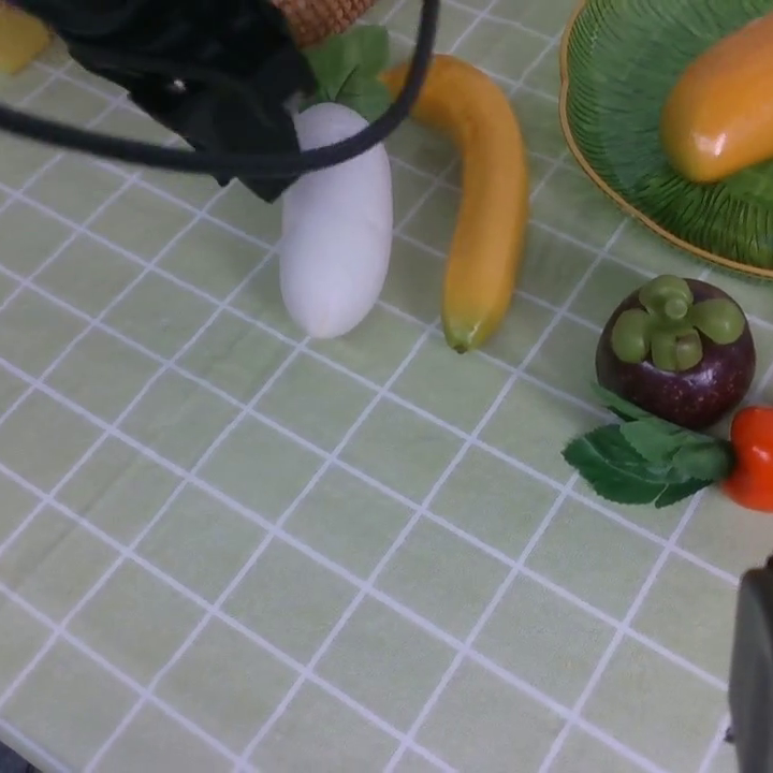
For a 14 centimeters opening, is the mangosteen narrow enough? Yes.
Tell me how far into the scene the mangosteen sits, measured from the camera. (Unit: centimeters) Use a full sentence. The mangosteen lies at roughly 37.3 centimeters from the camera.
